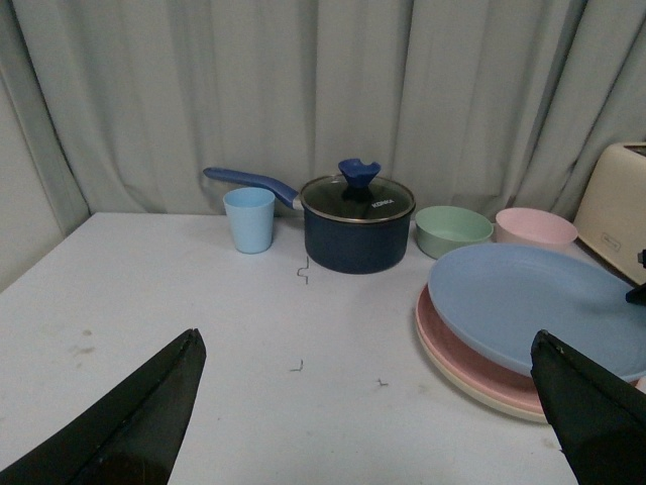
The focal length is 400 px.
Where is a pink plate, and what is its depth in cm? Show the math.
Pixel: (508, 391)
Endpoints: (416, 313), (537, 421)
Size in pixels = √((537 − 416)² + (421 − 313)²) = 162 px
Physical size ≈ 15.2 cm
Depth = focal length × physical size ÷ size in pixels = 400 × 15.2 ÷ 162 = 37.5 cm
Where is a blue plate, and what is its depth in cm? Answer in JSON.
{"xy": [497, 293], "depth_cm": 48.5}
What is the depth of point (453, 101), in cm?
58.5
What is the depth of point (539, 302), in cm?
47.4
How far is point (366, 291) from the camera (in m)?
0.54
